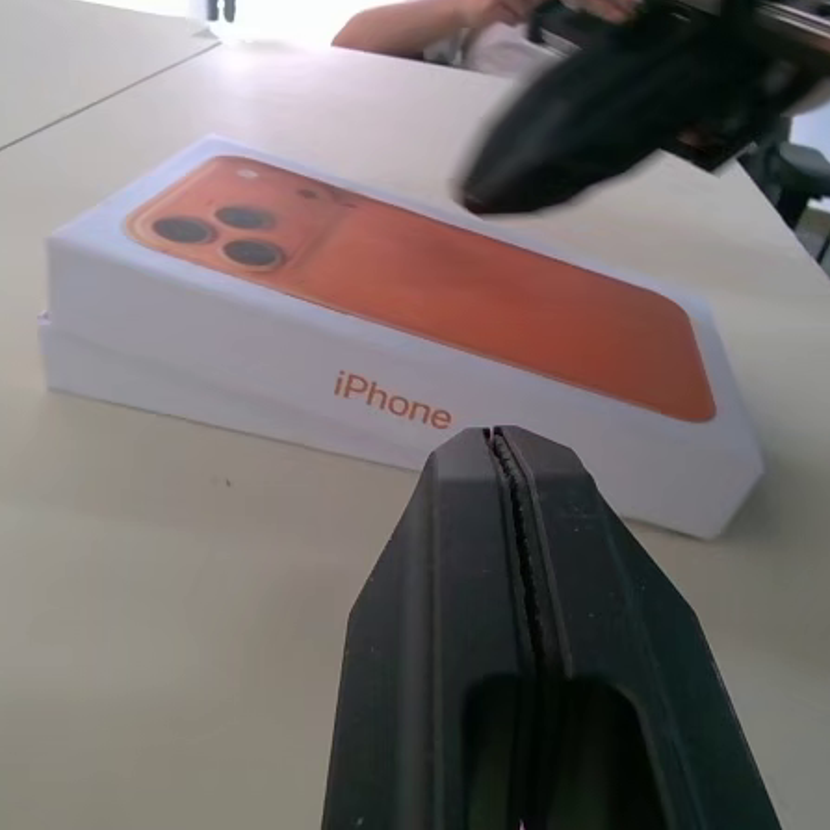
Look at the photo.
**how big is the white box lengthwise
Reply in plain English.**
The overall length of the white box works out to 18.1 cm.

